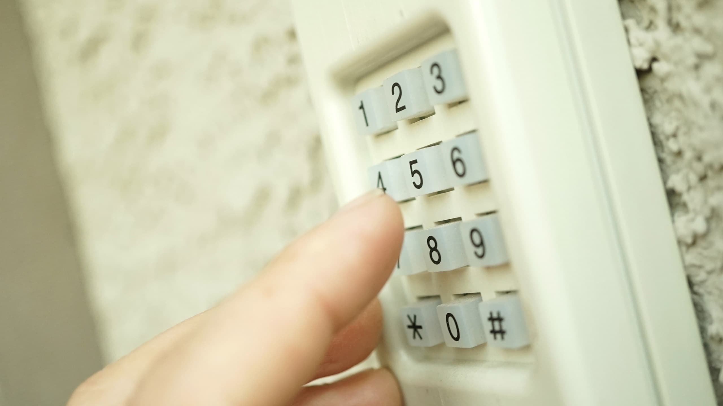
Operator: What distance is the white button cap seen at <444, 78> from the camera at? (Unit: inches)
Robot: It's roughly 6 in from the lens.
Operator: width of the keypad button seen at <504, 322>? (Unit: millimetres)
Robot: About 10 mm, judging by the image.
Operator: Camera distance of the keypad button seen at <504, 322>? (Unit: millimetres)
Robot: Approximately 153 mm.
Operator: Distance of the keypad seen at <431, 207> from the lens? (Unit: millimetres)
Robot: 169 mm, roughly.
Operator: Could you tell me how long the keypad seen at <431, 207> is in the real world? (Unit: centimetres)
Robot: It comes to about 6 cm.
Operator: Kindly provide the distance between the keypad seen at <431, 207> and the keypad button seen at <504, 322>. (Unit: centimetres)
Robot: That's roughly 3 cm.
